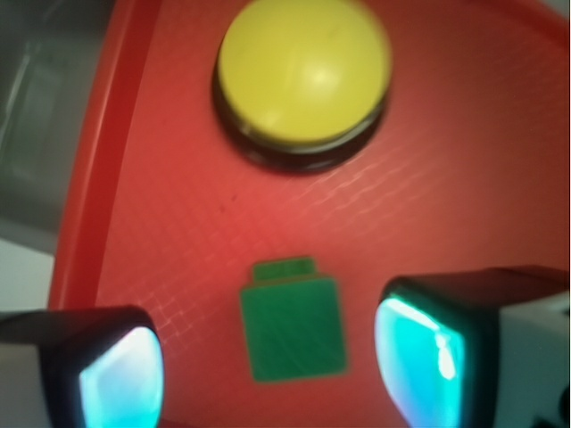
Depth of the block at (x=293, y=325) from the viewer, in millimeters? About 84mm.
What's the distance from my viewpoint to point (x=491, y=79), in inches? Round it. It's roughly 6in from the lens.
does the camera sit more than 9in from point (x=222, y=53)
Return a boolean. false
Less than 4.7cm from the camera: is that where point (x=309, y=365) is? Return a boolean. false
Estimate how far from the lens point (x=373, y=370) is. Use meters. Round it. Maybe 0.14m.
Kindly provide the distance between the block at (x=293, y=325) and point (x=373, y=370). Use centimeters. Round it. About 8cm, straight-line.
